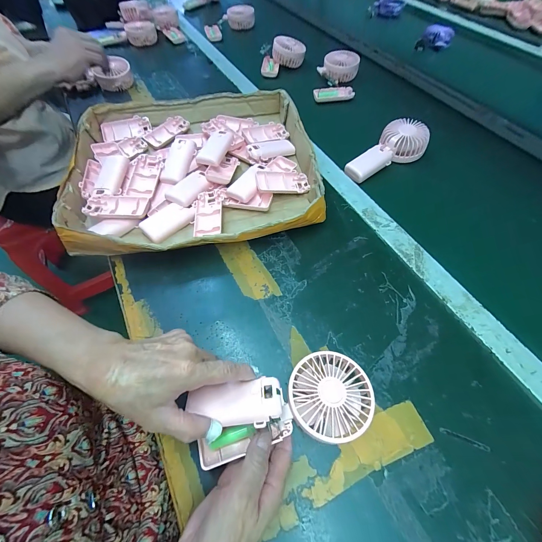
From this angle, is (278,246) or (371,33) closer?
(278,246)

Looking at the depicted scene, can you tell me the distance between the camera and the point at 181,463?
28.0cm

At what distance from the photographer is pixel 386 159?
51.4 centimetres

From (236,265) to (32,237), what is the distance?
0.89 metres

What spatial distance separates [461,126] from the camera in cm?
60.0

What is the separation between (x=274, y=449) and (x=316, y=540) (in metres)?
0.09

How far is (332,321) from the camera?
1.187ft

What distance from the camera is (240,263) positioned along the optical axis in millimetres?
412

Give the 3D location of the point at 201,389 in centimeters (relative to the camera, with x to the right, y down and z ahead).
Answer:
(-6.8, 11.6, 26.1)

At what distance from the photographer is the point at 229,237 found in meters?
0.38

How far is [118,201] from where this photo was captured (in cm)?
44.1

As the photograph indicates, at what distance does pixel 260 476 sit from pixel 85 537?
13.1 centimetres

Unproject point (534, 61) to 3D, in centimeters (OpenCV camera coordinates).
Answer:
(77.9, -62.1, 79.2)

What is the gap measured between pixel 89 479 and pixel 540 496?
42.5cm

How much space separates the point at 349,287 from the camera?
389 millimetres

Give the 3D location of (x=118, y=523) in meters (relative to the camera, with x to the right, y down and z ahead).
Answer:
(-0.135, 0.224, 0.237)

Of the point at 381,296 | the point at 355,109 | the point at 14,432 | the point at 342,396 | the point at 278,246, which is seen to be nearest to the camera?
the point at 14,432

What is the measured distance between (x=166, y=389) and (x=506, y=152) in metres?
0.74

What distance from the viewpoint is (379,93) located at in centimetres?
68.2

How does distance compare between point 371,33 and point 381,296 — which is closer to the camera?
point 381,296

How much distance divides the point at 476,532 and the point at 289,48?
38.89 inches

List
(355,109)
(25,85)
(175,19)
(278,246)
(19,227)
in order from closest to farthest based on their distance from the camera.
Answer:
1. (278,246)
2. (25,85)
3. (355,109)
4. (19,227)
5. (175,19)

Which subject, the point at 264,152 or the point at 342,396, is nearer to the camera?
the point at 342,396
